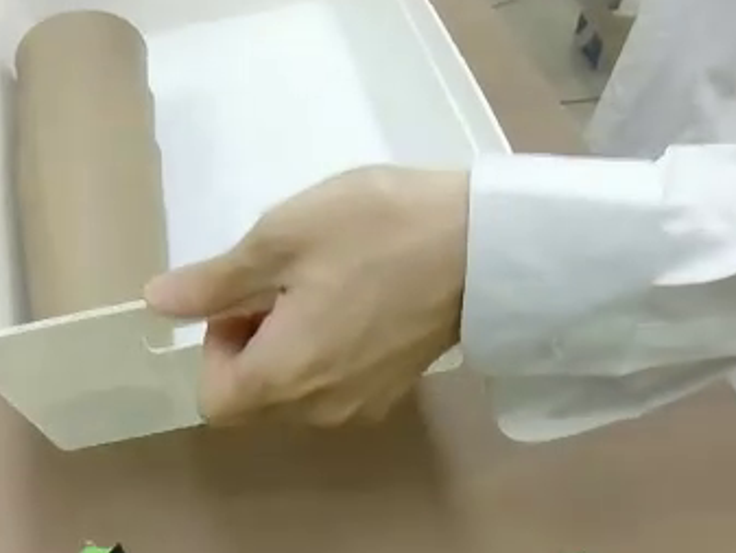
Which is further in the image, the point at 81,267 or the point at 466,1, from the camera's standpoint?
the point at 466,1

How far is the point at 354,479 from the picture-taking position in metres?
0.505

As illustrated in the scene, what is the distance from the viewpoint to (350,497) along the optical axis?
497 millimetres

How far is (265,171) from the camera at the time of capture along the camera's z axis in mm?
484

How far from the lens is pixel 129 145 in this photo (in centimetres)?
40.9

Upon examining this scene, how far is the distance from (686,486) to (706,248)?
0.310m

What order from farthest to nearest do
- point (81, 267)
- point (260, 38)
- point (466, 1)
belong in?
point (466, 1) → point (260, 38) → point (81, 267)

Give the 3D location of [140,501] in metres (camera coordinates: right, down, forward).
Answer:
(-0.148, 0.147, 0.482)

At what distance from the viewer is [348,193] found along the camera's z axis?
27.7cm

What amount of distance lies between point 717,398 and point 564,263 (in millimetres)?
372

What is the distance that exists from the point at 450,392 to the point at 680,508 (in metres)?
0.186

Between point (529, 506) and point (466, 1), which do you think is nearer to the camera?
point (529, 506)

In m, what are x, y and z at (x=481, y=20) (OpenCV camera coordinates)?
(0.138, -0.303, 0.894)

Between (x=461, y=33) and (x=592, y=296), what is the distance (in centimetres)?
66.0

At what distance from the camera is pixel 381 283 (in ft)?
0.907

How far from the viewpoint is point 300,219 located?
0.277 m

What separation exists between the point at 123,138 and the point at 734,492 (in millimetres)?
475

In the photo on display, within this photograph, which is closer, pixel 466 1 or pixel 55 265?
pixel 55 265

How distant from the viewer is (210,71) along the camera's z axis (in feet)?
1.782

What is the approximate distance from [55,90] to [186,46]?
16.7cm

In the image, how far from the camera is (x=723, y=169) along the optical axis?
0.284 m

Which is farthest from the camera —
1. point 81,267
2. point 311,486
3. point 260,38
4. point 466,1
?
point 466,1

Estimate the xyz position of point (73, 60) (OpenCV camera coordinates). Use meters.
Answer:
(-0.170, -0.129, 0.424)
